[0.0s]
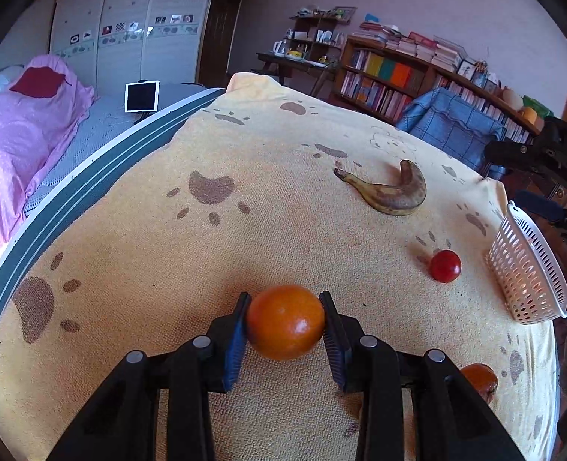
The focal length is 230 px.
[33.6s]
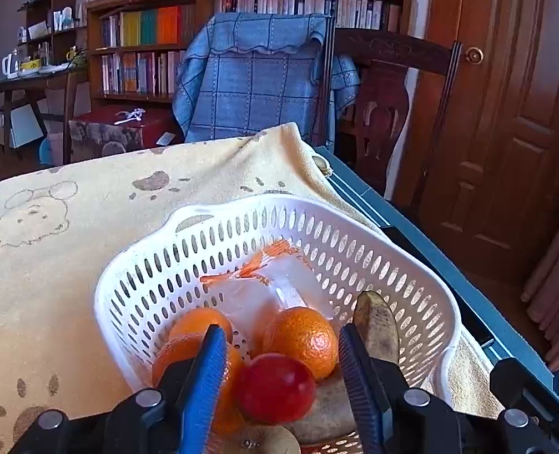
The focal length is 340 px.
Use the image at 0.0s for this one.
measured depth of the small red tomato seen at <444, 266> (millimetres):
160
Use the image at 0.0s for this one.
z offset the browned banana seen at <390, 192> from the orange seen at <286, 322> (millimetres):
116
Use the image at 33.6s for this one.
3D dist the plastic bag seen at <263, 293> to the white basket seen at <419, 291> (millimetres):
95
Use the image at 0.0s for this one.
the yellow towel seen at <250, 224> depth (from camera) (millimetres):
169
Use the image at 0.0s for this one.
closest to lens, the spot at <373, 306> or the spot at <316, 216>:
spot at <373, 306>
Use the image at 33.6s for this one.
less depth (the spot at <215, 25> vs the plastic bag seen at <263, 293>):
plastic bag seen at <263, 293>
